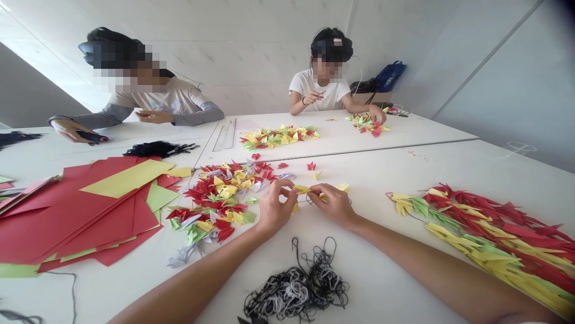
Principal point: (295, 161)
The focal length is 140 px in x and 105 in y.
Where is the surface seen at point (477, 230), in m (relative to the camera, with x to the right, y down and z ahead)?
(0.386, 0.193, 0.301)

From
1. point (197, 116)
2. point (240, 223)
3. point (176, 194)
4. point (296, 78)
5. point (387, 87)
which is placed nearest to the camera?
point (240, 223)

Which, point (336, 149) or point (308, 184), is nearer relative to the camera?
point (308, 184)

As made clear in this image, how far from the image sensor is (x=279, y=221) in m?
0.27

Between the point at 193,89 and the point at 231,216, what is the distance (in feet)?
3.18

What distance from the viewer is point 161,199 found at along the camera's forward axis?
38.0 centimetres

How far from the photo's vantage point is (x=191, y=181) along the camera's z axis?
437mm

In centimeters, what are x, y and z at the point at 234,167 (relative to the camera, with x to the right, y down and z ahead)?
(-20.7, 2.2, 47.2)

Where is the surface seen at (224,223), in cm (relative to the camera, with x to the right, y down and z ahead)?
(-16.0, 17.9, 31.3)

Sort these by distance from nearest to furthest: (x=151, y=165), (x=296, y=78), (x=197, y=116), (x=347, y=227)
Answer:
(x=347, y=227)
(x=151, y=165)
(x=197, y=116)
(x=296, y=78)

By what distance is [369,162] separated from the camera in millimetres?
519

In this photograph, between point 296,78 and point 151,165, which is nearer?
point 151,165

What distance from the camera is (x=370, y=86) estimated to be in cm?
168.6

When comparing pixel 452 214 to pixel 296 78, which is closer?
pixel 452 214

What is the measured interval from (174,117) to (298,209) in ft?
2.61

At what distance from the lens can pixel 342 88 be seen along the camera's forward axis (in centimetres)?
93.4

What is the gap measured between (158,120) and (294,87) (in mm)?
735

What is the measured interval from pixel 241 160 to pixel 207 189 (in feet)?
0.52

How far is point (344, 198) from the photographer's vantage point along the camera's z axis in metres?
0.29

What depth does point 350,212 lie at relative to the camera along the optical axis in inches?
11.66

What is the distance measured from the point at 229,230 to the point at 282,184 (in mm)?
182

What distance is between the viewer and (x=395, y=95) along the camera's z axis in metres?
1.71

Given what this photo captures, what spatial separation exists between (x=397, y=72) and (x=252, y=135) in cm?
186.6
